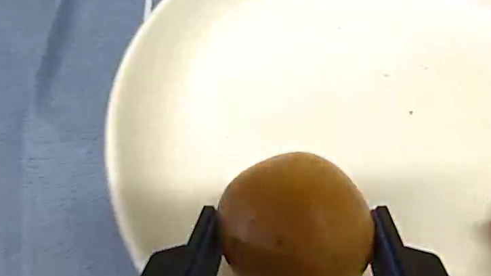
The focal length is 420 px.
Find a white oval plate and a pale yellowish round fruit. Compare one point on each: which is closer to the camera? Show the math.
White oval plate: at (378, 53), depth ≈ 22.0 cm
Pale yellowish round fruit: at (294, 222), depth ≈ 10.1 cm
Comparison: 10.1 < 22.0
Closer to the camera: pale yellowish round fruit
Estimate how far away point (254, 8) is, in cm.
21.3
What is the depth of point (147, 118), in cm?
16.3
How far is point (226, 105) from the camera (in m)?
0.191
